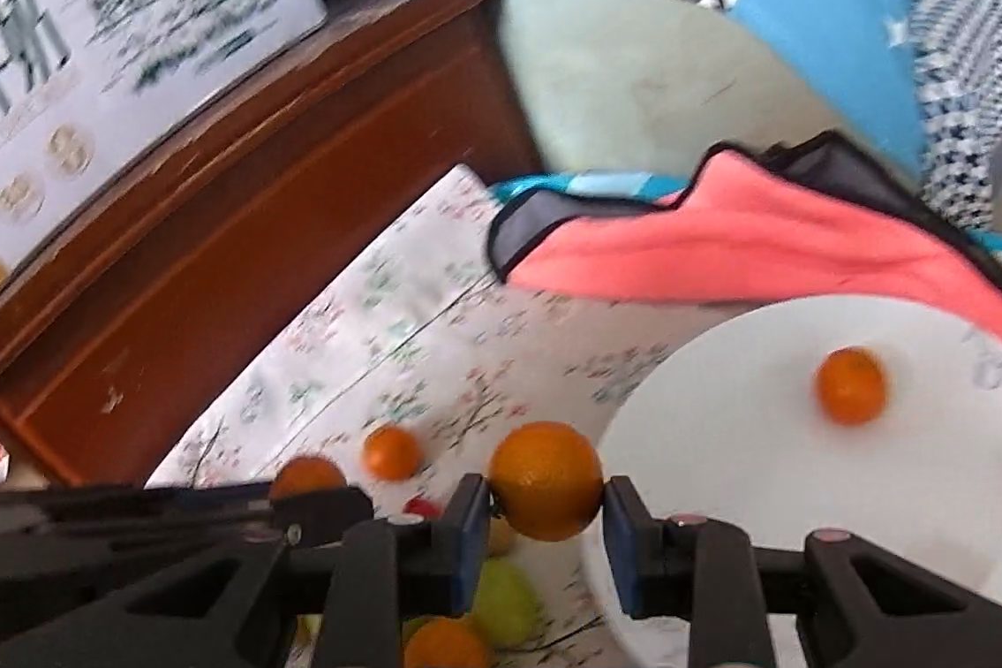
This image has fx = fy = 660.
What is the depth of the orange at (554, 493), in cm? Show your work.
Real size ≈ 2.6 cm
Endpoints: (522, 426), (574, 535)
Size in pixels = √((574 − 522)² + (535 − 426)²) = 121 px
Depth = focal length × real size ÷ size in pixels = 660 × 2.6 ÷ 121 = 14.2 cm
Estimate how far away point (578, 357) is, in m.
0.349
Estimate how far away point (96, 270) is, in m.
0.306
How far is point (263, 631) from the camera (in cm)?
7.1
